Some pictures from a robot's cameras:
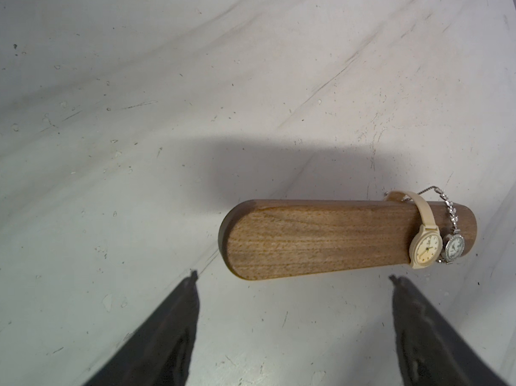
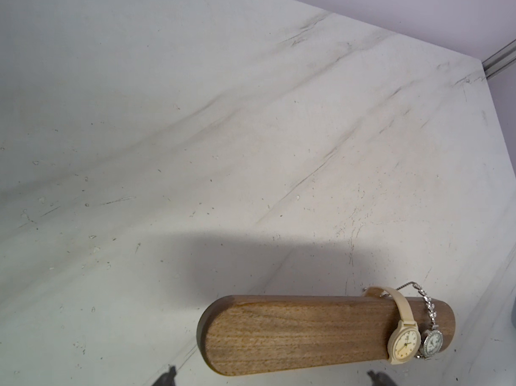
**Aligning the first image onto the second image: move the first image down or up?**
down

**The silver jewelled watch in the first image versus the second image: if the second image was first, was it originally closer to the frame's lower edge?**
yes

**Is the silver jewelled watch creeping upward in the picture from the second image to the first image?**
yes

